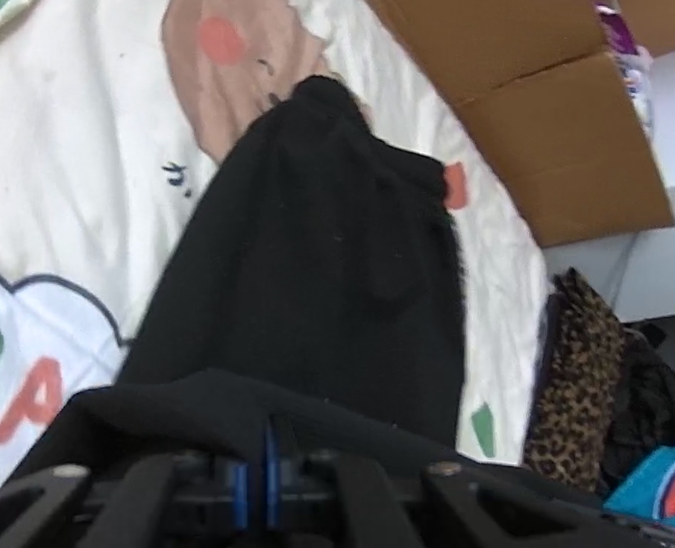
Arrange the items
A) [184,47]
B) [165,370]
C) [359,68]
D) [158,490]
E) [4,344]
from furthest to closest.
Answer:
[359,68] > [184,47] > [165,370] > [4,344] > [158,490]

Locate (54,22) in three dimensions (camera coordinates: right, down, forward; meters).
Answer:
(-0.141, -0.133, 0.234)

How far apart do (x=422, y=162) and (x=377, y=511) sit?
33.4 cm

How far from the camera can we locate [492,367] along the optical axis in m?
0.498

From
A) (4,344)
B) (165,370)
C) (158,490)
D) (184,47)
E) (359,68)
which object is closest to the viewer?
(158,490)

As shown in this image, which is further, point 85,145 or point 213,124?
point 213,124

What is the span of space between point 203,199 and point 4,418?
0.493 feet

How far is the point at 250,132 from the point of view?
306 mm

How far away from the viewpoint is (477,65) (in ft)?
1.807

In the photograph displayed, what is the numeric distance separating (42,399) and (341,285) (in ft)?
0.575

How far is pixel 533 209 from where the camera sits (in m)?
0.658

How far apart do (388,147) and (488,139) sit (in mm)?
294

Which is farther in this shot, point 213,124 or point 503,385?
point 503,385

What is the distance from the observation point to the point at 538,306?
61.1 cm

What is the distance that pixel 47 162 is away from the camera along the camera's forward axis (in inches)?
8.76

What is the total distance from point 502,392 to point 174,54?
0.408 metres

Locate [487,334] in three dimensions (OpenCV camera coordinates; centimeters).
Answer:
(14.2, 5.5, 49.9)

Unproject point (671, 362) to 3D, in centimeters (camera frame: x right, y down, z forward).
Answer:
(63.5, 15.6, 87.9)

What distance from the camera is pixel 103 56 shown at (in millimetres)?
255

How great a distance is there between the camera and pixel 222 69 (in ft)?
1.055

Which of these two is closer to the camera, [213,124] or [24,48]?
[24,48]

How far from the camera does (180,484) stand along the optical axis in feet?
0.300

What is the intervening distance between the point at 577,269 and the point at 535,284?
0.104 m
